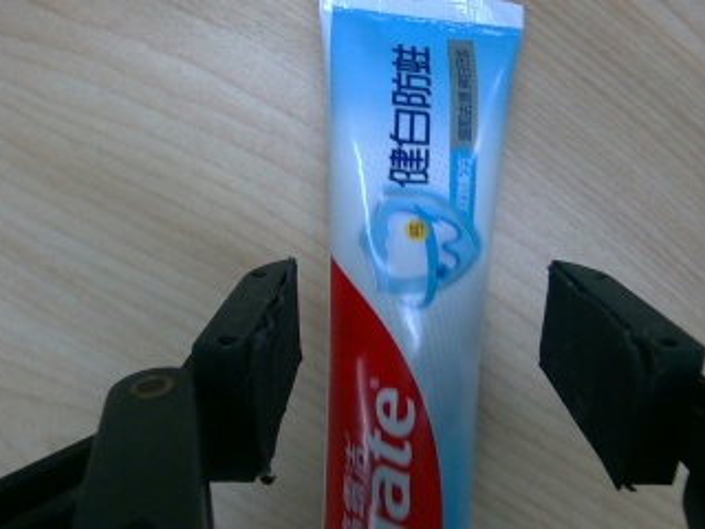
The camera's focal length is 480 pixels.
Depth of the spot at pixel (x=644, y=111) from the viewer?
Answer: 13.9 cm.
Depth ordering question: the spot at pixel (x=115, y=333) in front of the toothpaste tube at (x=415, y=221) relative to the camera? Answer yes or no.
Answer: No.
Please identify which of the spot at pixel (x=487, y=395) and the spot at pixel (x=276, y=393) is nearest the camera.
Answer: The spot at pixel (x=276, y=393).
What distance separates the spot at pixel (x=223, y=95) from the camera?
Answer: 14.4 cm.
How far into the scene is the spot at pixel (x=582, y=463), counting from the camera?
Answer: 14.3 cm.
